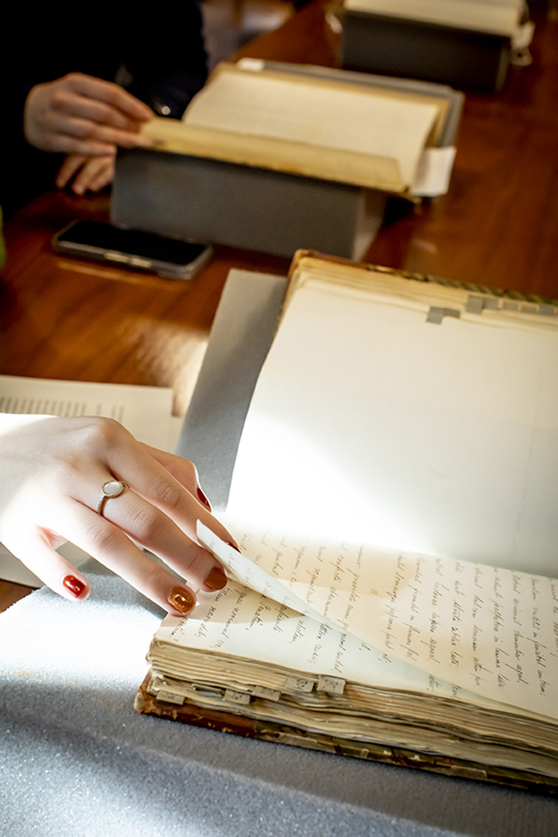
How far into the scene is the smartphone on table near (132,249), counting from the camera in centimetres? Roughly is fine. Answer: The depth of the smartphone on table near (132,249) is 104 cm.
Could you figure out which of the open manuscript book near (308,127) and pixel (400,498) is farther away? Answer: When the open manuscript book near (308,127) and pixel (400,498) are compared by camera distance, the farther is the open manuscript book near (308,127).
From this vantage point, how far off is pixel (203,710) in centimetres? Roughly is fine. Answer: Pixel (203,710) has a depth from the camera of 67 cm.
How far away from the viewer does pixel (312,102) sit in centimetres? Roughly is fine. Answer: In camera coordinates, pixel (312,102) has a depth of 120 cm.
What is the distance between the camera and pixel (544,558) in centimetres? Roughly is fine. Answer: Looking through the camera, pixel (544,558) is about 74 cm away.
